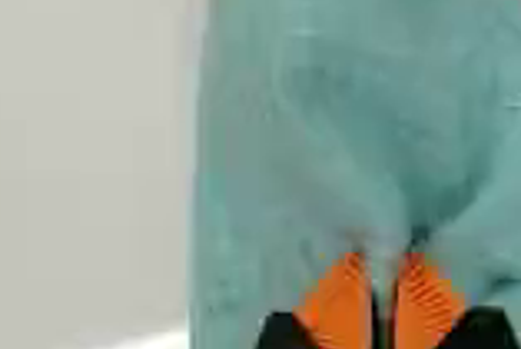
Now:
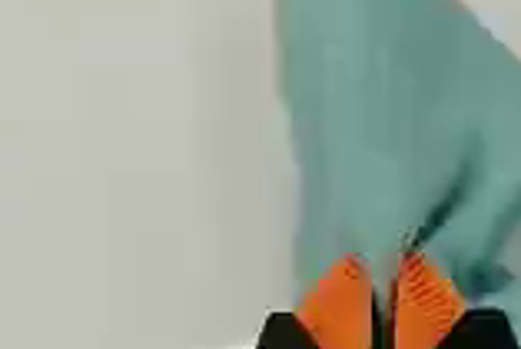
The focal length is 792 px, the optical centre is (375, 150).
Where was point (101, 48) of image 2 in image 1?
[123, 100]
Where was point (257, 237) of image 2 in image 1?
out of view
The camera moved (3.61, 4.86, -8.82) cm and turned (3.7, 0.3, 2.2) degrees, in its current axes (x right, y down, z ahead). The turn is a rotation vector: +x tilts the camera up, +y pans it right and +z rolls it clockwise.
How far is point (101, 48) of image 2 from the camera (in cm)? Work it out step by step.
Match in image 1: (123, 100)
Lens distortion: small
Without the rotation = (123, 100) rotated by (-3.7, -0.3, -2.2) degrees = (118, 161)
Disparity in y = 161 - 48 = 113 px
Pixels from centre = 161 - 150 = 11 px
Depth = (focal length * move down - pixels from centre * move ahead) / disparity = (792 * 4.86 - 11 * (-8.82)) / 113 = (3849.12 - (-97.02)) / 113 = 3946.14 / 113 = 34.9 cm
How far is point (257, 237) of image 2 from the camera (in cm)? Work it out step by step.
Match in image 1: out of view, so can't triangulate
Depth ~ 30.4 cm
